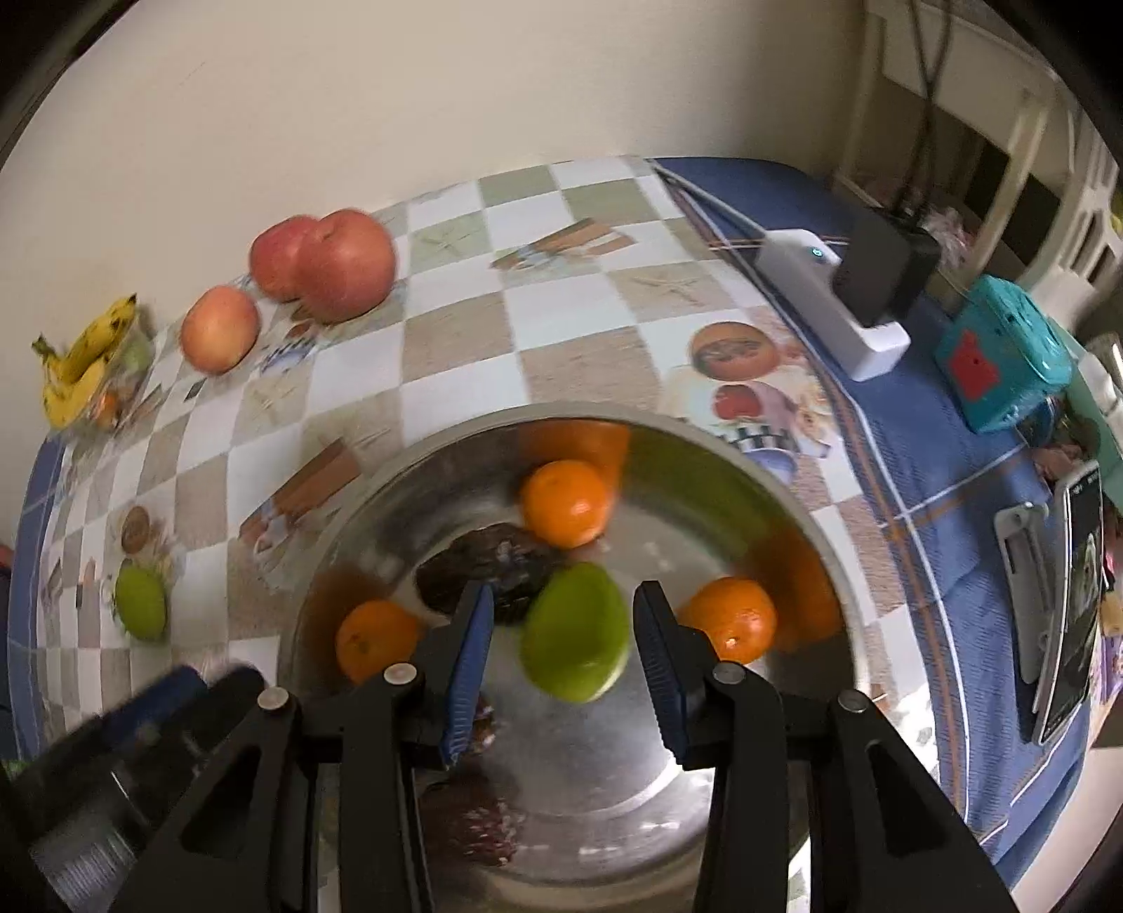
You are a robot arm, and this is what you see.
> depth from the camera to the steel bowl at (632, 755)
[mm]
148 mm.
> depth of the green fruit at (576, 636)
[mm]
139 mm.
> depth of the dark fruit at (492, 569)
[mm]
153 mm.
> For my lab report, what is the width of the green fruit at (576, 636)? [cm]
3.9 cm.
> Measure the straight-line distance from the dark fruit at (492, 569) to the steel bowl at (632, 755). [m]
0.095 m.
